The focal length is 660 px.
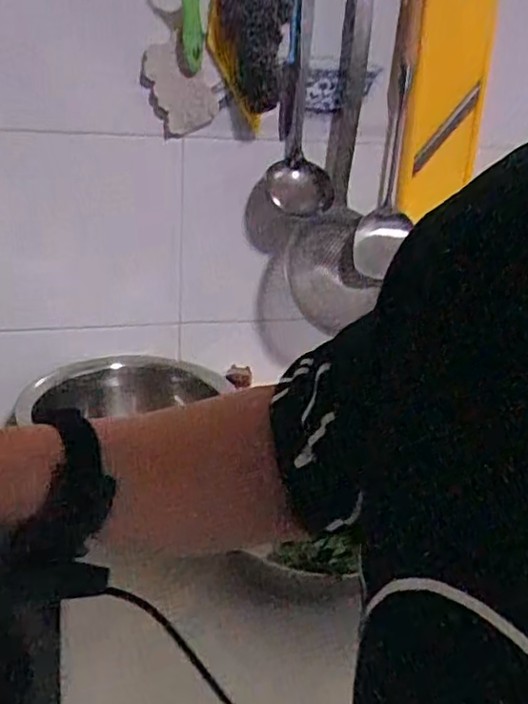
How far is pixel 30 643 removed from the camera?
51.8cm

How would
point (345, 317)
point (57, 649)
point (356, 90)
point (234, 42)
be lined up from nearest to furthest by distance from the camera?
1. point (57, 649)
2. point (234, 42)
3. point (356, 90)
4. point (345, 317)

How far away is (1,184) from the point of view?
0.949 metres

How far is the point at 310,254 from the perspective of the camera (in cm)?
93.8

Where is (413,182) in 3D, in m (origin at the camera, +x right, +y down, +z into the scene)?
(0.208, -0.236, 0.926)

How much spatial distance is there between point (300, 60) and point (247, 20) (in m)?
0.093

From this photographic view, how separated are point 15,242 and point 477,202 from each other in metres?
0.932

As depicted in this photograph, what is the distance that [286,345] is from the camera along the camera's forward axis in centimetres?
98.5

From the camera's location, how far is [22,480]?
366mm

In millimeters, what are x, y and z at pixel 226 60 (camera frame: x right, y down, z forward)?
(-45, -350, 793)

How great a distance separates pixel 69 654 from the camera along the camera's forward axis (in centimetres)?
52.9

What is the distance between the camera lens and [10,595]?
51.4 cm

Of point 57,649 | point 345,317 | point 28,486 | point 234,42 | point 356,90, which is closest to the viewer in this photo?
point 28,486

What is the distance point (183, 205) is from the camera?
0.907 metres

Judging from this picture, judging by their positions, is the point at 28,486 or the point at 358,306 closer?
the point at 28,486

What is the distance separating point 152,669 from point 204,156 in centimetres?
60.3

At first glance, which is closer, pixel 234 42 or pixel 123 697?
pixel 123 697

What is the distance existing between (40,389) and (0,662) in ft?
1.180

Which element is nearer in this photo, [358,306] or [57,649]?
[57,649]

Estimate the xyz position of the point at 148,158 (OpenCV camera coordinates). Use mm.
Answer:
(-147, -244, 833)

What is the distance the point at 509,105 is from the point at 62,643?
2.842 ft

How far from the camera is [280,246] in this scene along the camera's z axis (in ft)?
2.991

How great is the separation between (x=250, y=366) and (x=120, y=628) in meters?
0.481
